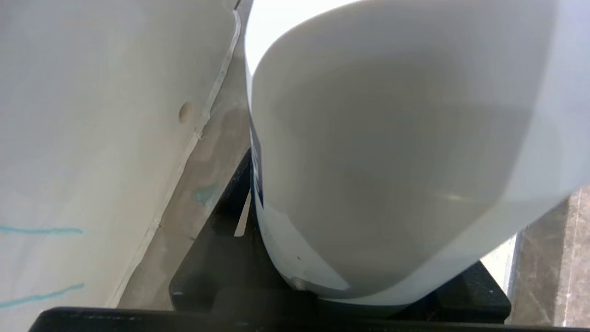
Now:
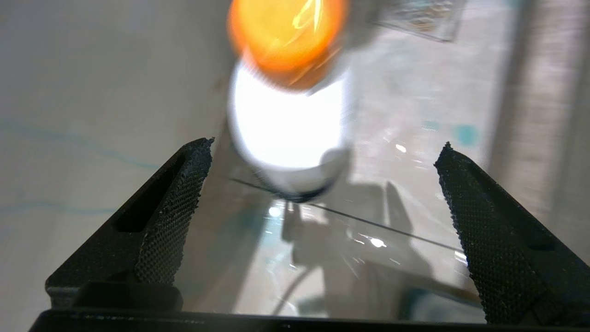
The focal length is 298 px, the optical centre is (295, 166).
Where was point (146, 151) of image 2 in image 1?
[60, 214]
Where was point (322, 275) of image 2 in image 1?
out of view
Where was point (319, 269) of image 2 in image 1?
out of view
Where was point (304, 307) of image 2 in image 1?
out of view
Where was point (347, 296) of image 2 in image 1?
out of view
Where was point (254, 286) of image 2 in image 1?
out of view
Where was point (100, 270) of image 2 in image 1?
on the gripper
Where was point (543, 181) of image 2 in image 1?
out of view
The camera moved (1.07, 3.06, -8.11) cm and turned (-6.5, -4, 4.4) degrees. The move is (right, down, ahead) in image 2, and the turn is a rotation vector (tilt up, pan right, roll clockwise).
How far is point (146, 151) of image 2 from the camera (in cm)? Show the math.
In image 1: (60, 214)
Lens distortion: small
Corrected for the turn = (60, 214) rotated by (6.5, 4, -4.4) degrees = (98, 194)
Shift in x = 98 − 146 = -48 px
Pixels from centre = 98 − 295 = -197 px
Depth = (focal length × move right − pixels from centre × move ahead) ÷ shift = (298 × 1.07 − (-197) × (-8.11)) ÷ (-48) = (318.86 − 1597.67) ÷ (-48) = -1278.81 ÷ (-48) = 26.6 cm
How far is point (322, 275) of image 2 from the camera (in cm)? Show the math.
In image 1: out of view, so can't triangulate
Estimated depth ≈ 33.3 cm
